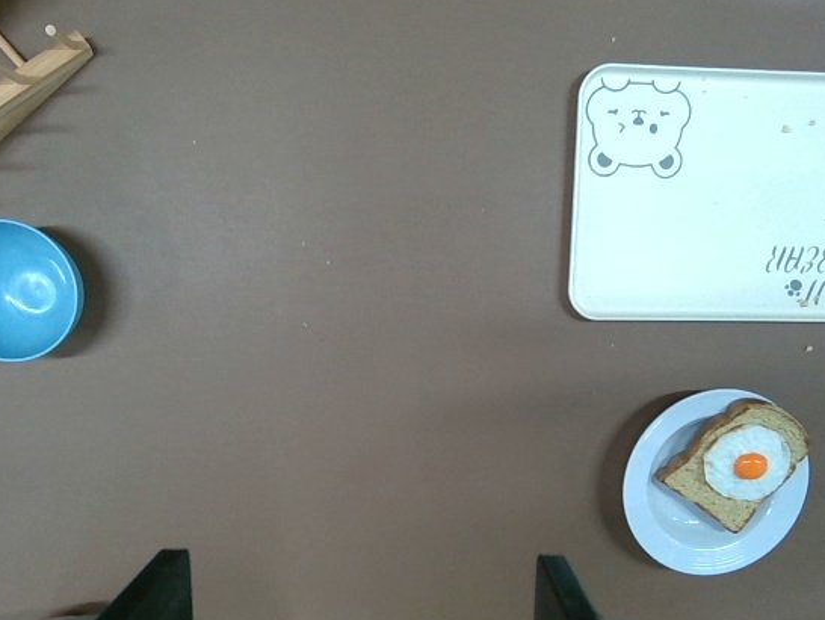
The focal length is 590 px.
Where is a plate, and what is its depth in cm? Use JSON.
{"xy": [727, 183], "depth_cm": 63.9}
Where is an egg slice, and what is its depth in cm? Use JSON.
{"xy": [748, 463], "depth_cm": 61.1}
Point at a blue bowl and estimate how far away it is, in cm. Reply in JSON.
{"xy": [6, 286], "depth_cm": 58.5}
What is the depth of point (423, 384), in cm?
65.0
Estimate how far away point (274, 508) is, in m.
0.66
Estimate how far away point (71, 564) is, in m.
0.65
